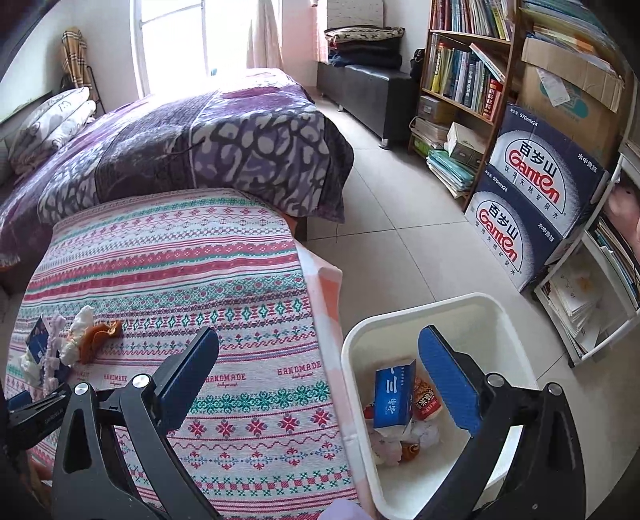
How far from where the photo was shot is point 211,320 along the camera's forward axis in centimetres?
23.9

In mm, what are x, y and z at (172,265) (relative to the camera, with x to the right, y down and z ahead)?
(-194, 6, 281)

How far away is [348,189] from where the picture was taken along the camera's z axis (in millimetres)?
883

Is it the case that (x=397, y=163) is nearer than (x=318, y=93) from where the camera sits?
Yes

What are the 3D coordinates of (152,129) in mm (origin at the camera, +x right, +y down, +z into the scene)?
(-405, -317, 428)

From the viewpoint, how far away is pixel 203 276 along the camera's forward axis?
10.82 inches

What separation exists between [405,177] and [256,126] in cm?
74.2

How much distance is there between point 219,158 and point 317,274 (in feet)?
1.06

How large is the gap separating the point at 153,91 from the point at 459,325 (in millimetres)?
2979

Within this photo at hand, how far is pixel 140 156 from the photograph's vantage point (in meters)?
0.38

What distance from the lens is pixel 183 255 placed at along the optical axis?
11.53 inches

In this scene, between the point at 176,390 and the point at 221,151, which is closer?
the point at 176,390

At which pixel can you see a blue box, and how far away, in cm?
(394,396), 32.3 cm

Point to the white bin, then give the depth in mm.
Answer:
(400, 316), 254 mm

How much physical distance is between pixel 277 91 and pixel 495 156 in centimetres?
71.2

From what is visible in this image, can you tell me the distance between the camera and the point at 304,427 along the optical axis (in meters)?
0.18

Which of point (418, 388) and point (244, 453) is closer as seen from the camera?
point (244, 453)

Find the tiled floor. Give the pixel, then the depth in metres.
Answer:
(400, 208), 0.819 metres

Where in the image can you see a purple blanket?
[200,148]

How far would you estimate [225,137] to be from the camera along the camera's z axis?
0.42 meters

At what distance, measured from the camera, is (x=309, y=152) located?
44.9 cm
